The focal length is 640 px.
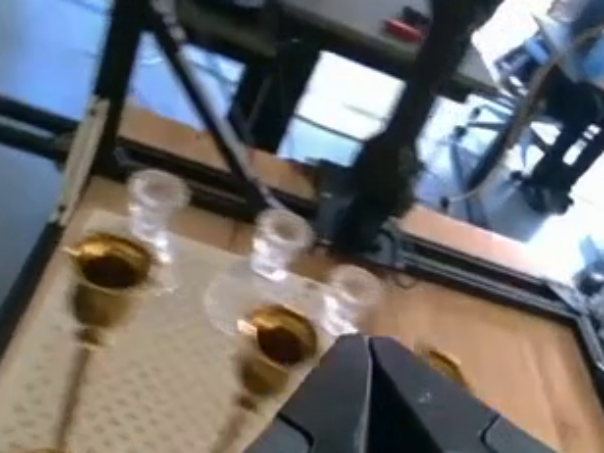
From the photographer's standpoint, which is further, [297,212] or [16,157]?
[16,157]

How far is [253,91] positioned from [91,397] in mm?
924

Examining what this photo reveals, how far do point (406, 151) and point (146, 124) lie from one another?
0.373 m

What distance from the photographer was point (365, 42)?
3.799 feet

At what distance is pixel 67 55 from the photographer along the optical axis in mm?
2521

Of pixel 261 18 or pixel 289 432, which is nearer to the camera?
pixel 289 432

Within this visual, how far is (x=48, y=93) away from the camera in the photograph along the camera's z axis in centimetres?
229.9

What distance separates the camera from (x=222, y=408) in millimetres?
436

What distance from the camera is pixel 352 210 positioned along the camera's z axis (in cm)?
87.8

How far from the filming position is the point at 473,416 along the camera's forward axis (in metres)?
0.073

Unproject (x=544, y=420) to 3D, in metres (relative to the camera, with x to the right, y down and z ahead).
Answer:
(0.303, 0.243, 0.778)

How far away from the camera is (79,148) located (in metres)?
0.735

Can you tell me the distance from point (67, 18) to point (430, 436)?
3001 mm

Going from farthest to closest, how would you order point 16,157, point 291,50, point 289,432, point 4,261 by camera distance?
point 16,157 → point 4,261 → point 291,50 → point 289,432

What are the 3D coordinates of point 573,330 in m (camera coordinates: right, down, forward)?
(0.414, 0.158, 0.950)

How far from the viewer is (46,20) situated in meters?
2.666

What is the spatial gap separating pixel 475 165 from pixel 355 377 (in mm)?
3189

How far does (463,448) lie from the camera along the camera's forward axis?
65mm

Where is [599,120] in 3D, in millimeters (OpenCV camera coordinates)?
(1395, -496, 2963)

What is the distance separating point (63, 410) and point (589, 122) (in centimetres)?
309.4

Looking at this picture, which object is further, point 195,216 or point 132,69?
point 195,216

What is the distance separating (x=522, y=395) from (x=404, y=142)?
356mm

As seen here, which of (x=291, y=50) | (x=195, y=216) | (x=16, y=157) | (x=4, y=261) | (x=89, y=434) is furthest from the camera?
(x=16, y=157)
